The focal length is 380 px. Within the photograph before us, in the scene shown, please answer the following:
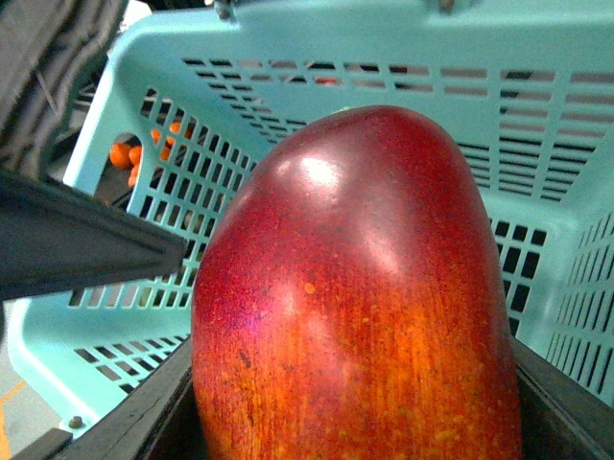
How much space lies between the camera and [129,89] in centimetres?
30.8

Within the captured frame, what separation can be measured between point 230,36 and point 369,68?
9.4cm

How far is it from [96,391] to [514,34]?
0.315 meters

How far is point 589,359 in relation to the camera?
0.218 m

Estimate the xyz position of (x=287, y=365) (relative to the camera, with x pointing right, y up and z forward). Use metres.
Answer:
(-0.003, -0.021, 0.061)

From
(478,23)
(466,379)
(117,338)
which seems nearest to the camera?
(466,379)

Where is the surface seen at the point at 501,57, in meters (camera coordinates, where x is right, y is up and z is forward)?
(0.089, 0.081, 0.174)

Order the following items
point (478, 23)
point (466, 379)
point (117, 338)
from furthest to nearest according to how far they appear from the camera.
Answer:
point (117, 338), point (478, 23), point (466, 379)

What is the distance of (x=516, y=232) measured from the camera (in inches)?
12.93

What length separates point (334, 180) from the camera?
0.226ft

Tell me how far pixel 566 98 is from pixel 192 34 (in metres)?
0.235

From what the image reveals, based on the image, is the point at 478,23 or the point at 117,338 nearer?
the point at 478,23

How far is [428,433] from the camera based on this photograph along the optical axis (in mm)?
57

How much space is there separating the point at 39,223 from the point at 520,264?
1.083ft

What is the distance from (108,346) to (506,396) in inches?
13.42

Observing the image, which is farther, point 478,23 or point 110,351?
point 110,351

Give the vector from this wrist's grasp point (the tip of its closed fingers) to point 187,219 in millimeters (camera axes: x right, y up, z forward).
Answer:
(-129, 37, 286)

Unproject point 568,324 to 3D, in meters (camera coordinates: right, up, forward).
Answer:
(0.179, -0.062, 0.259)

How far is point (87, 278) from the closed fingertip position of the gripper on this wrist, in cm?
7.8

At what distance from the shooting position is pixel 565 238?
29.9 cm

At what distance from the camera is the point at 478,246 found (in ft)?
0.221

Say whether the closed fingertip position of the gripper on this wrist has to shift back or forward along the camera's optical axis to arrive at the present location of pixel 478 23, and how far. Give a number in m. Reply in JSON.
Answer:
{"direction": "forward", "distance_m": 0.062}

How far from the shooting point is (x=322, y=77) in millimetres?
252

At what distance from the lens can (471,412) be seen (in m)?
0.059

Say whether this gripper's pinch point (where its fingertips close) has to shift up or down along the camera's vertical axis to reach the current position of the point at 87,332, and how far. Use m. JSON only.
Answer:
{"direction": "down", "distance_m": 0.060}

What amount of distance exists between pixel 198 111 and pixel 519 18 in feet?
0.901
